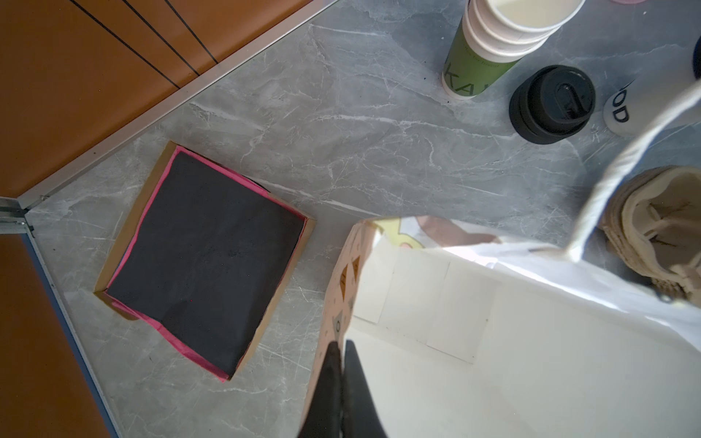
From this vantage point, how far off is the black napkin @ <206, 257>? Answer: about 0.313 m
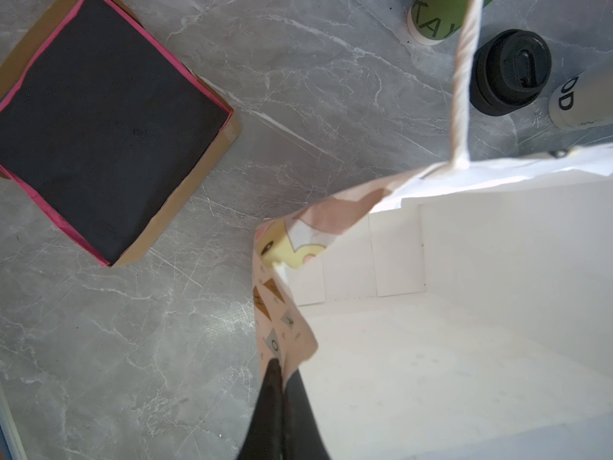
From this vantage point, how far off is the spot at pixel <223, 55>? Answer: about 0.315 m
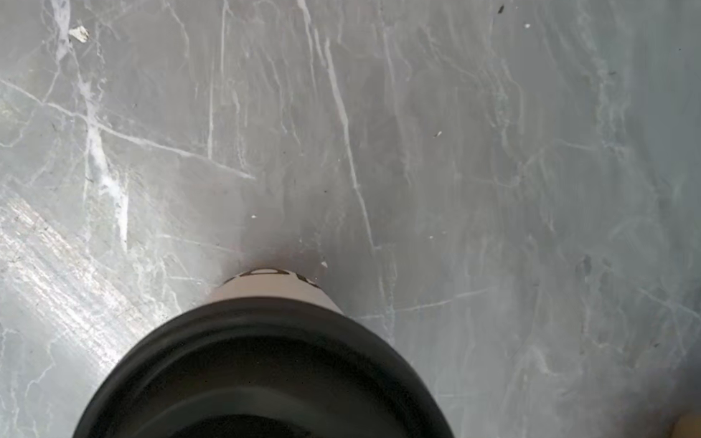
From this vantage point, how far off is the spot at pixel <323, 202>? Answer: about 0.208 m
